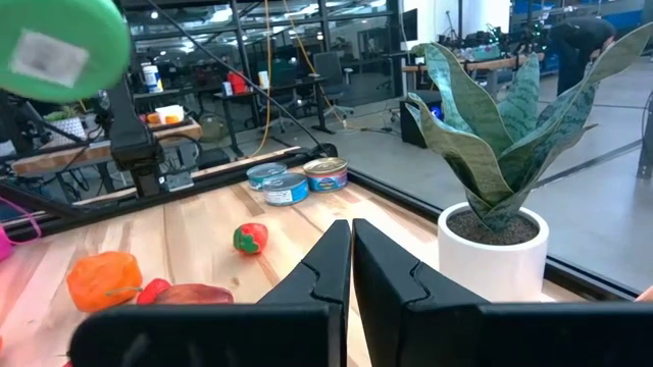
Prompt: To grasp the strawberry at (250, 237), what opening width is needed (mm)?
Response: 46 mm or so.

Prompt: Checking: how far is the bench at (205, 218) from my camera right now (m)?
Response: It's 0.598 m away.

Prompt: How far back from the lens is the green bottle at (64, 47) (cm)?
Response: It's roughly 15.8 cm from the lens.

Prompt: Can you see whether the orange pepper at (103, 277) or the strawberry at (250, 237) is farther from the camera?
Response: The strawberry is further away.

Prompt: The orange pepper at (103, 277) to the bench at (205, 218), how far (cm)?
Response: 23.6 cm or so.

